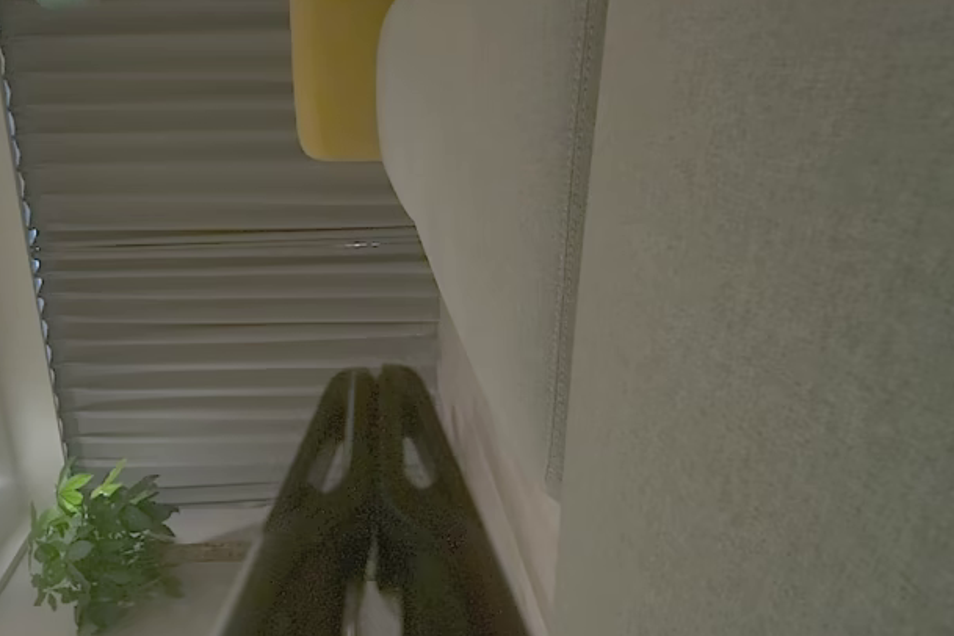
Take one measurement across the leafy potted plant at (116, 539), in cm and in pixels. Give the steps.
Physical span ≈ 70.2 cm
Edges: (36, 598), (164, 505)
Apparent span = √((164 - 36)² + (598 - 505)²) = 158 px
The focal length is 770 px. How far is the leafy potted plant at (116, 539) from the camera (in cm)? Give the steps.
Distance from the camera = focal length · physical span / apparent span = 770 · 70.2 / 158 = 342.1 cm
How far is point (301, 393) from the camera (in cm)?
409.2
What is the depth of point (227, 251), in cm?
383.5
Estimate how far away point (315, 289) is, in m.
3.916
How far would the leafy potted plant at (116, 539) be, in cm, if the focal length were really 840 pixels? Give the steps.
Distance from the camera = focal length · physical span / apparent span = 840 · 70.2 / 158 = 373.2 cm
